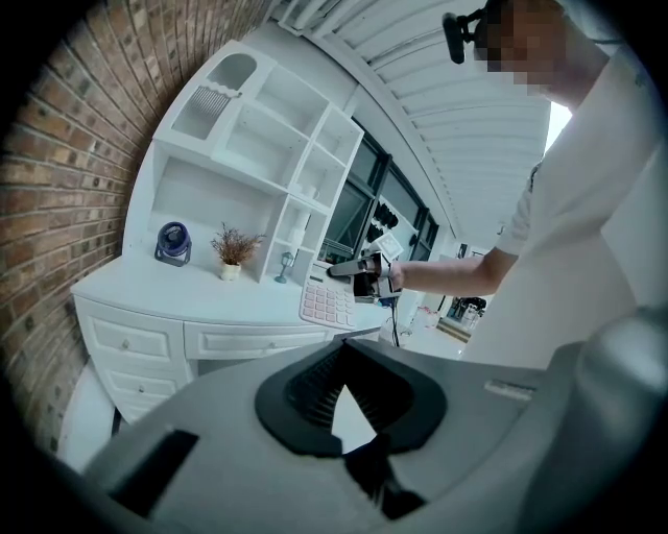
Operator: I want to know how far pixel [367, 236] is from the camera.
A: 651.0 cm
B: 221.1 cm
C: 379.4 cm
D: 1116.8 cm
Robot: B
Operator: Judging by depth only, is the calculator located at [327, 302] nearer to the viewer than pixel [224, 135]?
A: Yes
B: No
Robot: A
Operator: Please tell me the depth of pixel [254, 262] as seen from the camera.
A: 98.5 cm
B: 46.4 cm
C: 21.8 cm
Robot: A
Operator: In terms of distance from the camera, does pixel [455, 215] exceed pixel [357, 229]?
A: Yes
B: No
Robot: A
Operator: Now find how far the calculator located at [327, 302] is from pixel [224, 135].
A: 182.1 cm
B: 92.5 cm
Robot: B
